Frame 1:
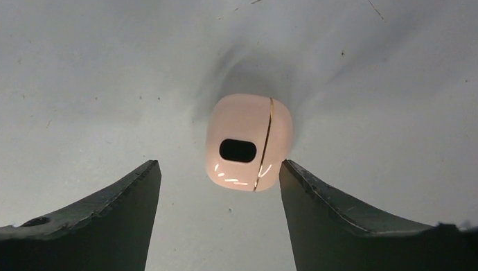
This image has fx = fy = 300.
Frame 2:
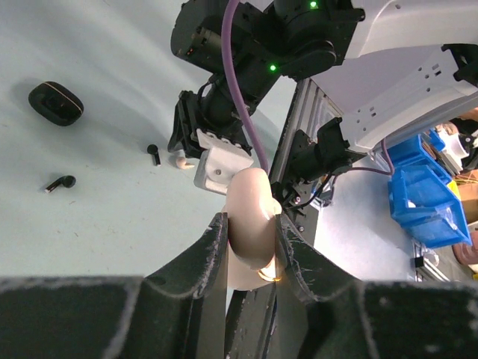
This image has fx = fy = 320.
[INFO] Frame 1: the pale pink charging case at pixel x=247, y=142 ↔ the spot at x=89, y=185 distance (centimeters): 10.4
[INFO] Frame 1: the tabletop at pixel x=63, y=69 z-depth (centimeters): 15.3
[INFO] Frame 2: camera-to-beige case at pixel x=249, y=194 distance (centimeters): 14.9
